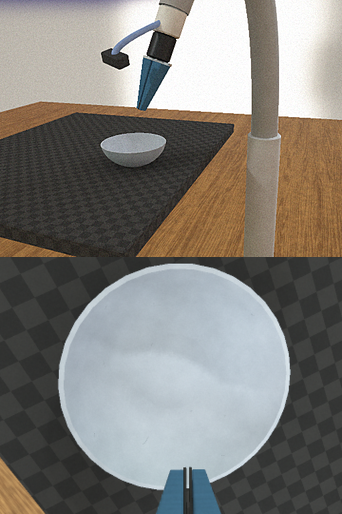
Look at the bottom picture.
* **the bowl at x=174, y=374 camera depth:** 24.4 cm
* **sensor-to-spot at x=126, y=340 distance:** 22.8 cm
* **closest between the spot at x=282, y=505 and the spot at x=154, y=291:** The spot at x=154, y=291
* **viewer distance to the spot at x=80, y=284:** 22.0 cm
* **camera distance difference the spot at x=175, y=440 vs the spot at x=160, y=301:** 3.4 cm
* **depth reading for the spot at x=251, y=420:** 23.3 cm
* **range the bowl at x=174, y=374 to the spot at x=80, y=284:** 9.6 cm
